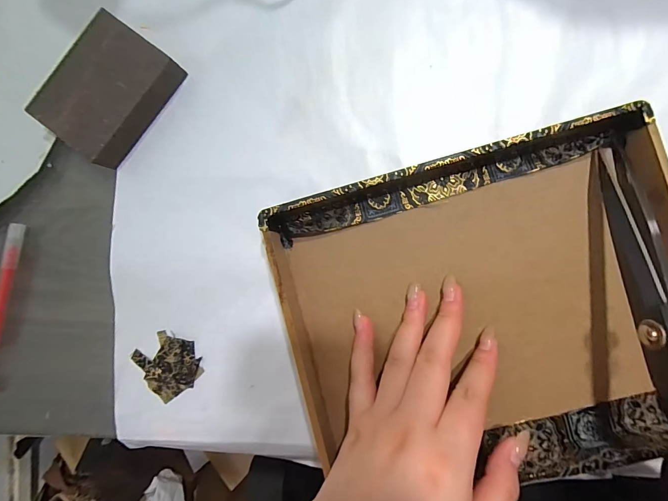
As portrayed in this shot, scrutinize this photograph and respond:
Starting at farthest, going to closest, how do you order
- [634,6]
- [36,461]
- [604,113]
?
1. [36,461]
2. [634,6]
3. [604,113]

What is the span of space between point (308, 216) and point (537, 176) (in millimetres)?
165

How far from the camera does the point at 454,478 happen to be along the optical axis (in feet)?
0.610

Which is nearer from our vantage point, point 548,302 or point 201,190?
point 548,302

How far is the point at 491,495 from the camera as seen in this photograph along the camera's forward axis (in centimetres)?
19.6

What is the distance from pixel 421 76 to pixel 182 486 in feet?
2.465

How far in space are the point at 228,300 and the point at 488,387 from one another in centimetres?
19.0

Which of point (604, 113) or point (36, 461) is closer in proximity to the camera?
point (604, 113)

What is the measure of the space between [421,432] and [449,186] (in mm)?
159

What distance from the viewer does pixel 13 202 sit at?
0.302m

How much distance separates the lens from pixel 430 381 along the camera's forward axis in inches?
8.36

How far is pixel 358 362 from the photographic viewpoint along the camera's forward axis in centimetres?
24.4

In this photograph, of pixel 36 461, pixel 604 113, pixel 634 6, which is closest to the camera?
pixel 604 113

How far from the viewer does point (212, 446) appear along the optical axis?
27.9 centimetres

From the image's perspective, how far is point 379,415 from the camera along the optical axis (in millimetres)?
221

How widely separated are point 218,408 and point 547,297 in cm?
25.2

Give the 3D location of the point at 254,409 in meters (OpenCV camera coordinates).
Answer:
(-0.060, 0.119, 0.274)

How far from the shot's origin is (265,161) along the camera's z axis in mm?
278

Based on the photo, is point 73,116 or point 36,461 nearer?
point 73,116

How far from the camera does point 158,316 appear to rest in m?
0.282

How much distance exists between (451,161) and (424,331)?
11.5 centimetres

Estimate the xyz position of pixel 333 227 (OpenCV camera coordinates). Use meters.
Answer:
(0.000, -0.017, 0.256)

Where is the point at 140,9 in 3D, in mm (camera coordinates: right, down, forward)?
(-154, -193, 279)
